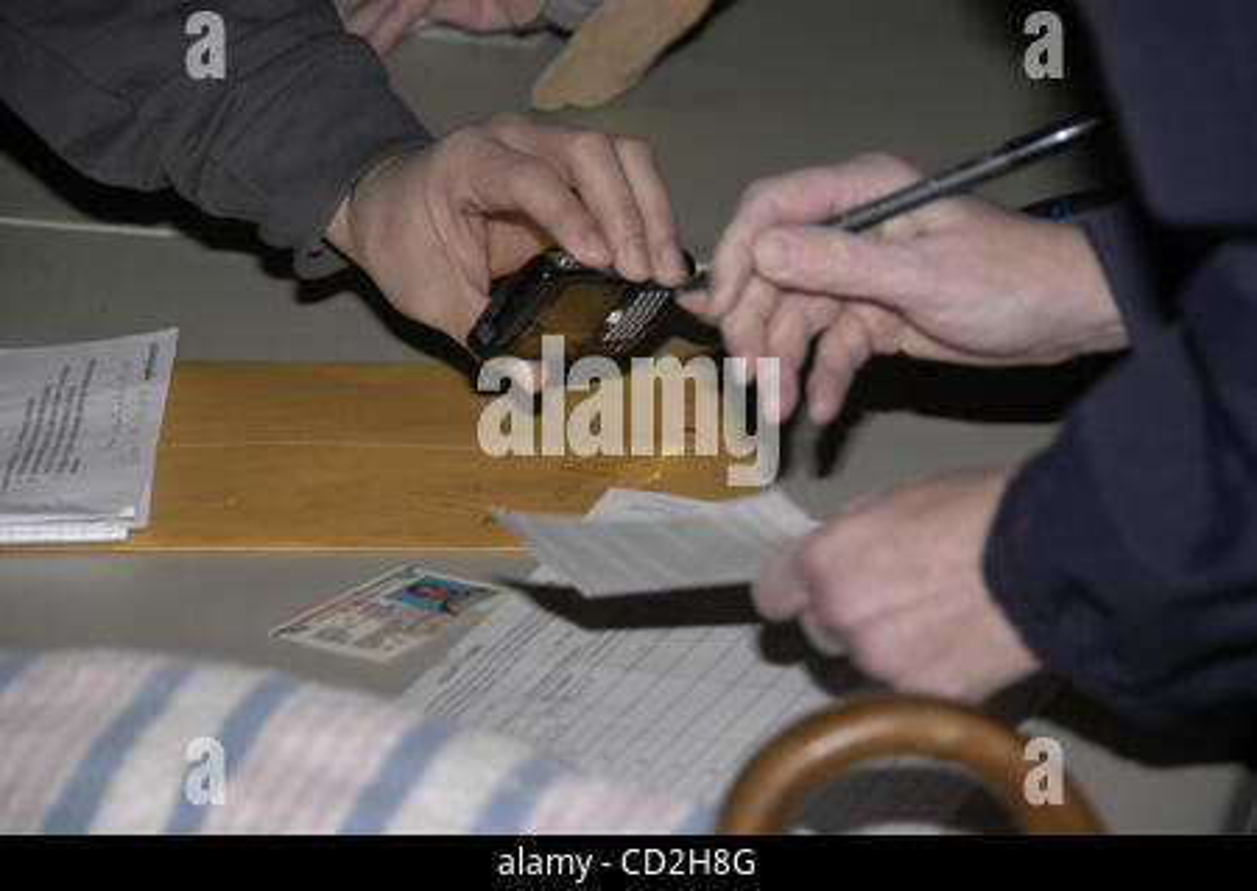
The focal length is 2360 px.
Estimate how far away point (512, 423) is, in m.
1.108
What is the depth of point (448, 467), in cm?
107.3
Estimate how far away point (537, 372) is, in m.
1.109
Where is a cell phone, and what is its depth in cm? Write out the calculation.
Pixel: (568, 311)
Endpoints: (476, 322), (671, 300)
Span in the image = sqrt((671 - 476)^2 + (322 - 300)^2) = 196 px
Real span: about 9.0 cm
Depth = focal length * real span / span in the image = 2360 * 9.0 / 196 = 108.4 cm
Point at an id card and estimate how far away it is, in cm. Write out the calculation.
Pixel: (389, 615)
Endpoints: (272, 638), (498, 590)
Span in the image = sqrt((498 - 272)^2 + (638 - 590)^2) = 231 px
Real span: about 9.6 cm
Depth = focal length * real span / span in the image = 2360 * 9.6 / 231 = 98.1 cm
